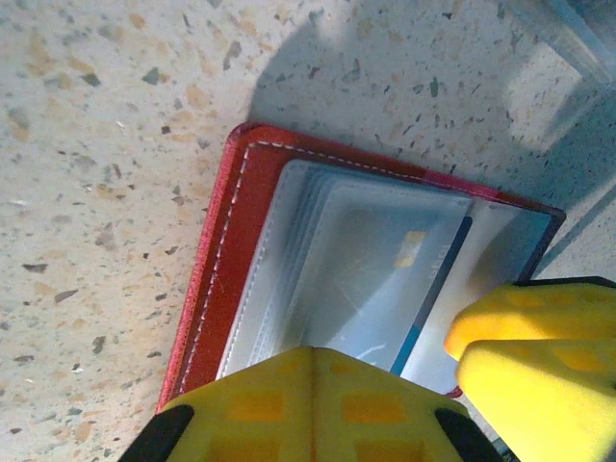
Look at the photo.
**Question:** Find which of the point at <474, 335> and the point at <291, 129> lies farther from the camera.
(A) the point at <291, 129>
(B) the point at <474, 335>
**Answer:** B

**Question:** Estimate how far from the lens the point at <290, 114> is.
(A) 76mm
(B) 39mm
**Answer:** A

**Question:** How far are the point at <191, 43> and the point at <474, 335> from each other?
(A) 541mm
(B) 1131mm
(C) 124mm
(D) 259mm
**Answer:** C

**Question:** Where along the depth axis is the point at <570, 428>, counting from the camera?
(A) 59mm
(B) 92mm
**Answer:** B

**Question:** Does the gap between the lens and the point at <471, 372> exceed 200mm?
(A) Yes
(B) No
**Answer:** B

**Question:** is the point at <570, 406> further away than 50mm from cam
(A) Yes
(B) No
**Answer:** A

